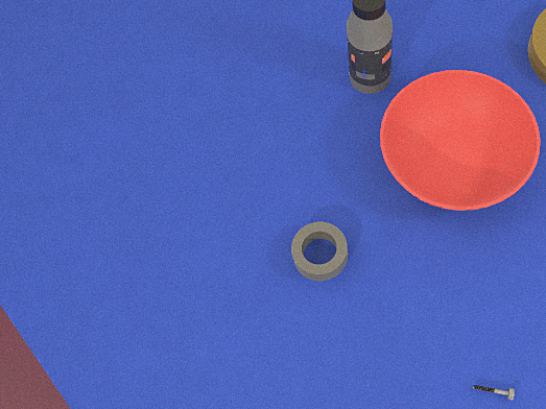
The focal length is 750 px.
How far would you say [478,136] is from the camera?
717 millimetres

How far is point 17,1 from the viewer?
0.860 metres

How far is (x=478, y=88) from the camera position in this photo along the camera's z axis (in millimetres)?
707

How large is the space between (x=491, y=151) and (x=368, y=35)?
0.166m

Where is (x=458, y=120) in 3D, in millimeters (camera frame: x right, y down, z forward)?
(184, -83, 725)

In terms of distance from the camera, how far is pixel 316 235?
27.21 inches

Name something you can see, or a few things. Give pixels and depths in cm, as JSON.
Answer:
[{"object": "bowl", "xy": [459, 140], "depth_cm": 71.8}, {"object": "bottle", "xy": [370, 40], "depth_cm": 67.5}]

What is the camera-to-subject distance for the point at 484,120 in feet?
2.348

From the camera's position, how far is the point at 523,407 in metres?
0.615

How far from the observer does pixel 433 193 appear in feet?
2.269

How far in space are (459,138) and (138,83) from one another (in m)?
0.338

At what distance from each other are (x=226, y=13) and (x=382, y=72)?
201 millimetres

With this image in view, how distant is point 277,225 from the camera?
0.711 meters

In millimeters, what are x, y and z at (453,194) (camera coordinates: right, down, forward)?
(171, -9, 694)
